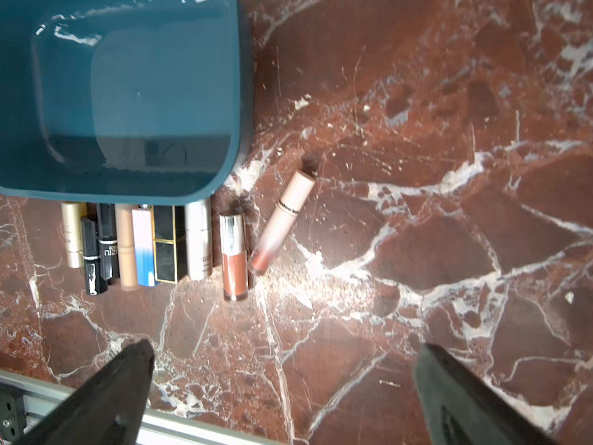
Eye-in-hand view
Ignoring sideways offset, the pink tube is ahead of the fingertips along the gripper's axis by 138 mm.
